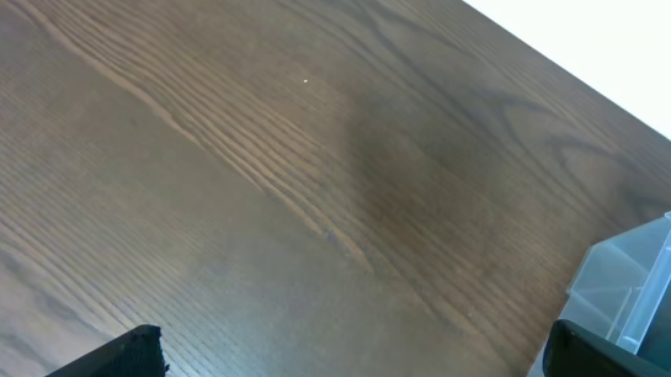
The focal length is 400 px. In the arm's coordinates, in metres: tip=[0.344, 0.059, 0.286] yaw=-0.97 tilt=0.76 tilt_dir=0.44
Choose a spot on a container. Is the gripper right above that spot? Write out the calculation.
Container: at (654, 287)
Spot straight below the gripper: (297, 328)
Gap right in the picture ~ 0.252 m
Gap up in the picture ~ 0.030 m
Picture right, in the arm's axes = (cos(yaw), sin(yaw)) = (cos(-0.97), sin(-0.97)) = (0.565, -0.825)
Picture up, in the arm's axes = (-sin(yaw), cos(yaw)) = (0.825, 0.565)
Move = gap right * picture right + gap up * picture up = 0.252 * (0.565, -0.825) + 0.030 * (0.825, 0.565) = (0.167, -0.191) m
New position = tip + move = (0.344, 0.059) + (0.167, -0.191) = (0.511, -0.132) m
Length of the move = sqrt(0.167**2 + (-0.191)**2) = 0.254 m
Lined up (within 0.02 m)? 0.254 >= 0.02, so no
